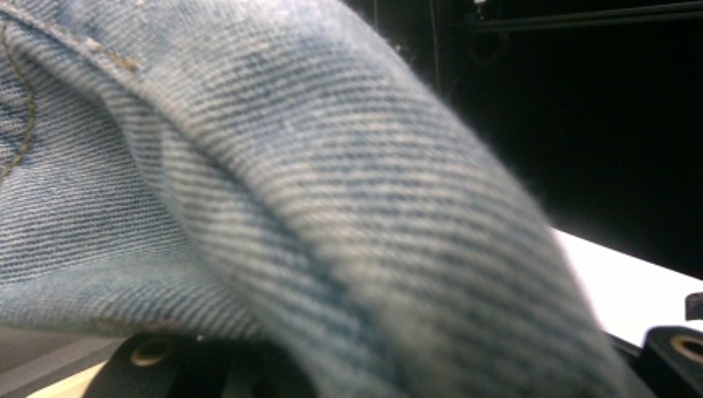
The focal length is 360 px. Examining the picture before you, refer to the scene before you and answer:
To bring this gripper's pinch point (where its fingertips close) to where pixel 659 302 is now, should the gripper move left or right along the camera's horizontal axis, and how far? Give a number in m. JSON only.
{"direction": "right", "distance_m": 0.392}

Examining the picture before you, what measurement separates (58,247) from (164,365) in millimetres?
45

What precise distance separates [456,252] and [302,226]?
0.077ft

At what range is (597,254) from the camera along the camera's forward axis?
568mm

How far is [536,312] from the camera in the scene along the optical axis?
0.170 feet

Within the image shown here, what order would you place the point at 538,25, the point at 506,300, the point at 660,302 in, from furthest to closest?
the point at 538,25, the point at 660,302, the point at 506,300

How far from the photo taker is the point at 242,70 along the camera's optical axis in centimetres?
6.2

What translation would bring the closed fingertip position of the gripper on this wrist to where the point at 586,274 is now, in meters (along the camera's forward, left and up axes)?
(0.415, -0.337, -0.104)

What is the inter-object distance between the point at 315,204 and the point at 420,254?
0.017 metres

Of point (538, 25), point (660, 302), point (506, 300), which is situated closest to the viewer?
point (506, 300)

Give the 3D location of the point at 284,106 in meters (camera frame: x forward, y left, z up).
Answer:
(0.061, 0.011, 0.016)

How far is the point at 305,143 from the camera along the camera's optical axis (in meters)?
0.058

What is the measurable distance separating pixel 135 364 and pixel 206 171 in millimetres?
36

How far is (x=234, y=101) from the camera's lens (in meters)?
0.062

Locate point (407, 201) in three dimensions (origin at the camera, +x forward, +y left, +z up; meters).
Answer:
(0.054, -0.008, 0.000)

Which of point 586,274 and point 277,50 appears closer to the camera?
point 277,50

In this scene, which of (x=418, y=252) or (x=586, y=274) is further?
(x=586, y=274)

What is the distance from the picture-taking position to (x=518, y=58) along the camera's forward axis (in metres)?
1.373

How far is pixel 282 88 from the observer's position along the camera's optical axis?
0.061 m

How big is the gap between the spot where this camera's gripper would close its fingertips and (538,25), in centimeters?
144.3

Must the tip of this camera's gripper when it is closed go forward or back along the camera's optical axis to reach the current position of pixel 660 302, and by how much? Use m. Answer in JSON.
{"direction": "forward", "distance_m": 0.353}

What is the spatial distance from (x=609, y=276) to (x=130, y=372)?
623 millimetres

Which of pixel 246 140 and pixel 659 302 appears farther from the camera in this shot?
pixel 659 302

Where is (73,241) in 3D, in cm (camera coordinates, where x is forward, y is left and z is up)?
(8.4, 6.5, -1.0)

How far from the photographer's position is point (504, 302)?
5.1 cm

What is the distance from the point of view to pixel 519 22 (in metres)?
1.322

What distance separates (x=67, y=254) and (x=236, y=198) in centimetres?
5.3
